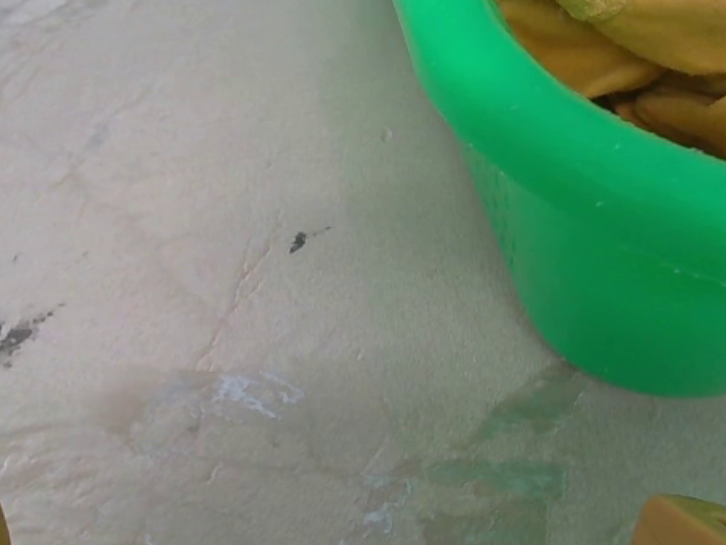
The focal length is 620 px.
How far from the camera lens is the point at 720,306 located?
0.103 meters

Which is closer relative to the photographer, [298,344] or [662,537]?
[662,537]

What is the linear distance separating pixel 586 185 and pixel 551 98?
0.013m

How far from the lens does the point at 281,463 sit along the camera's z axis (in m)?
0.155

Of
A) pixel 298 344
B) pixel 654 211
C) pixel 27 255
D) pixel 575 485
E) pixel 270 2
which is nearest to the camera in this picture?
pixel 654 211

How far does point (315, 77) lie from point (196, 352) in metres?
0.132

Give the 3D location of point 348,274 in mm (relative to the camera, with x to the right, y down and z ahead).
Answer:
(-5, 1, 191)

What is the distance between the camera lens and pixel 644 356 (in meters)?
0.137

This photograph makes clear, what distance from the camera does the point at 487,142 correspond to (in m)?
0.093

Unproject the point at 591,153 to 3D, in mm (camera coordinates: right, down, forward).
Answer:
(29, -15, 82)

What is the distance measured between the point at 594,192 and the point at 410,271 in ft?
0.358

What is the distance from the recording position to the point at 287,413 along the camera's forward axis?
0.163 meters

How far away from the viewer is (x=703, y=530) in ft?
0.263

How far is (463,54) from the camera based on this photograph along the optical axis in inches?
3.75

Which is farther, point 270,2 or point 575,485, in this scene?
point 270,2

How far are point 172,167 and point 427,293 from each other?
0.352 ft

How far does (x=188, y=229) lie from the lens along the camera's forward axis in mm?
206

